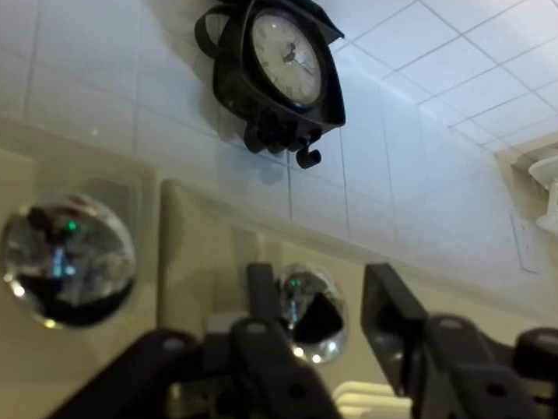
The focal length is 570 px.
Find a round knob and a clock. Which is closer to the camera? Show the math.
Round knob: at (68, 250), depth ≈ 12.7 cm
Clock: at (275, 81), depth ≈ 66.3 cm
Depths: 12.7 < 66.3
Closer: round knob
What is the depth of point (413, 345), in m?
0.134
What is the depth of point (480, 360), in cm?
11.1
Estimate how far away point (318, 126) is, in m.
0.691
